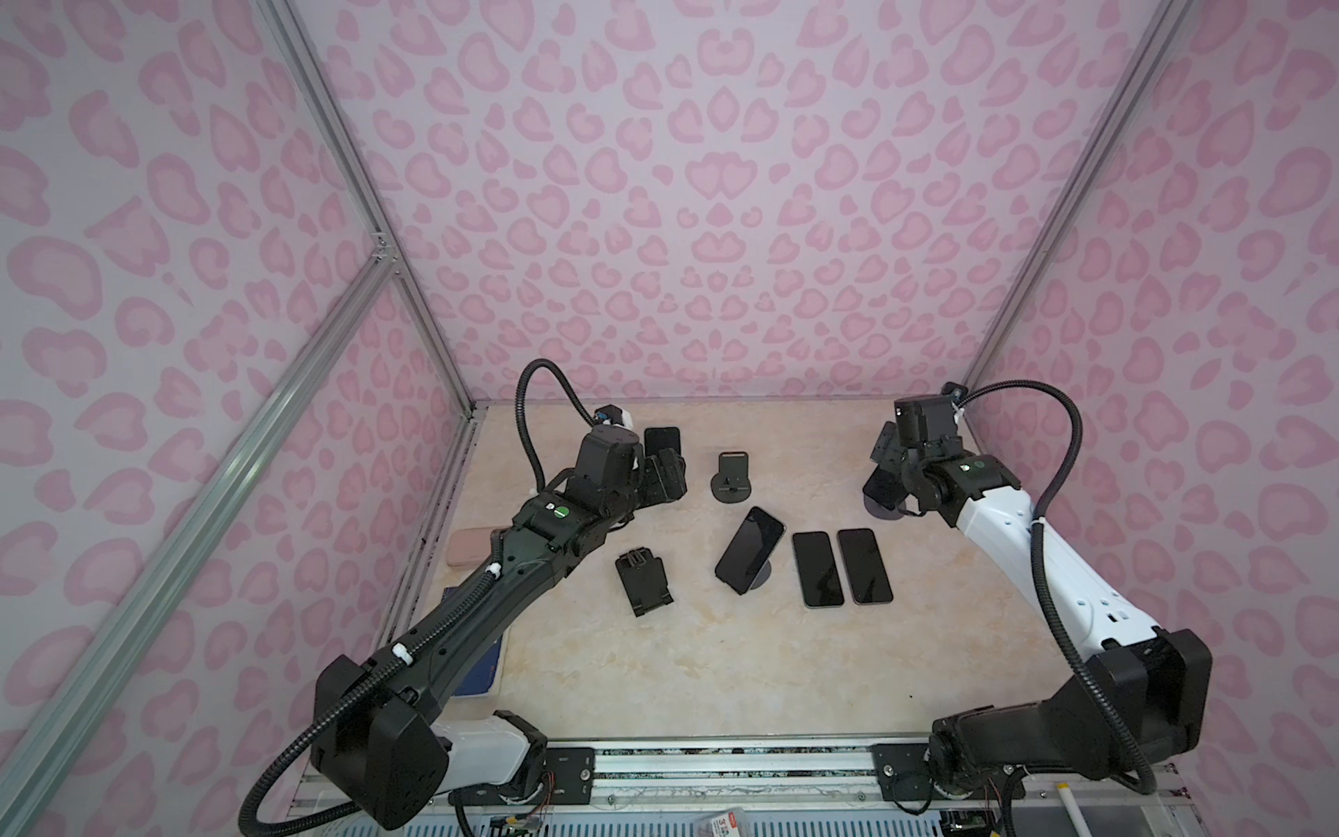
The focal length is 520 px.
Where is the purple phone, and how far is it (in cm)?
(816, 566), 95.2 cm
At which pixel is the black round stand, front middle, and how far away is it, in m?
(764, 578), 0.946 m
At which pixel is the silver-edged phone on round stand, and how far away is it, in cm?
(865, 573), 94.7 cm
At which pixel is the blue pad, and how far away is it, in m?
(489, 674), 0.820 m
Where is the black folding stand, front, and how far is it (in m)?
(642, 574), 0.865 m
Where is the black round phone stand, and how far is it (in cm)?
(730, 486), 102.3 cm
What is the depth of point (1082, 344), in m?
0.920
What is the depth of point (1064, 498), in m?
0.967
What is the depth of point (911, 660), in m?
0.857
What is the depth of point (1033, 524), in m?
0.507
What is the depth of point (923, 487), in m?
0.599
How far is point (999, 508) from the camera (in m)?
0.534
